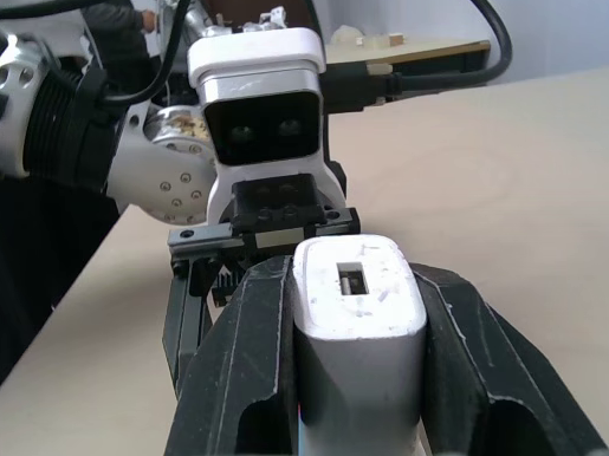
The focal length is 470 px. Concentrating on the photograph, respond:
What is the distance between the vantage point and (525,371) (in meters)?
0.06

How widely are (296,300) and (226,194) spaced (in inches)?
4.65

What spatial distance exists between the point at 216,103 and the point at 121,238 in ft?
0.77

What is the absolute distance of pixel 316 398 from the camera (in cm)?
7.7

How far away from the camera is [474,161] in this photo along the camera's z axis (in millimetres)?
401

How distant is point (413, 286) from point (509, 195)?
0.930 feet

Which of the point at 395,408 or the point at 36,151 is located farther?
the point at 36,151

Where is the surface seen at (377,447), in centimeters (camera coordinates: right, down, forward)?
(1.3, 3.9, 8.2)

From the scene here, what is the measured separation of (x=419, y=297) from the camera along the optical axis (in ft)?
0.26

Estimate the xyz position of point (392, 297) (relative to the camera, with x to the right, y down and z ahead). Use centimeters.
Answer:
(1.5, 1.1, 7.7)

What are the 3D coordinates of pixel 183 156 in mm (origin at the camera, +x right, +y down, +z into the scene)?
(-63, -37, 245)

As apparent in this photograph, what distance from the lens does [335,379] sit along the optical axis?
0.07 meters

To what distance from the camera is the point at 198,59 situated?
144 millimetres

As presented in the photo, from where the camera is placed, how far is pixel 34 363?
22.1 centimetres

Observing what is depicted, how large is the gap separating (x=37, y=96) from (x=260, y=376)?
8.72 inches

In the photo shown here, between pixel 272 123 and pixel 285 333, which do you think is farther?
pixel 272 123

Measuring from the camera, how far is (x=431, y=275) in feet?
0.28

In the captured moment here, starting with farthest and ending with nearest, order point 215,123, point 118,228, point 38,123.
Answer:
point 118,228 > point 38,123 > point 215,123

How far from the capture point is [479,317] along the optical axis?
7.0 centimetres

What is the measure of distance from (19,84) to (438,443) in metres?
0.24

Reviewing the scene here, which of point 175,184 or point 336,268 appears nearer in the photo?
point 336,268

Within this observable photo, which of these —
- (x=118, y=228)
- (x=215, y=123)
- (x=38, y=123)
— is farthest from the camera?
(x=118, y=228)

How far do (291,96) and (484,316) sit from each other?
3.99 inches
